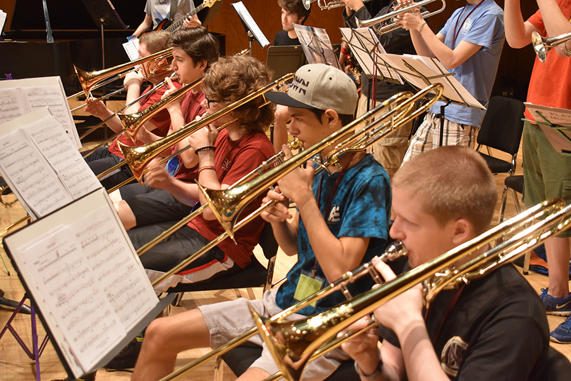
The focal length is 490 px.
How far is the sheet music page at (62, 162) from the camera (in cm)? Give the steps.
Opposite edges: (36, 120), (89, 191)
Real span ~ 26.7 cm
Apparent span = sqrt((89 - 36)**2 + (191 - 120)**2) = 89 px
Depth = focal length * real span / apparent span = 490 * 26.7 / 89 = 147.0 cm
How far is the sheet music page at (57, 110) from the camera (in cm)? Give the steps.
Opposite edges: (55, 84), (79, 147)
Real span ~ 27.2 cm
Apparent span = sqrt((79 - 55)**2 + (147 - 84)**2) = 67 px
Depth = focal length * real span / apparent span = 490 * 27.2 / 67 = 198.9 cm
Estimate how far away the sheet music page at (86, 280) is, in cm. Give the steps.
Opposite edges: (53, 227), (114, 350)
Real span ~ 28.1 cm
Apparent span = sqrt((114 - 53)**2 + (350 - 227)**2) = 137 px
Depth = focal length * real span / apparent span = 490 * 28.1 / 137 = 100.5 cm
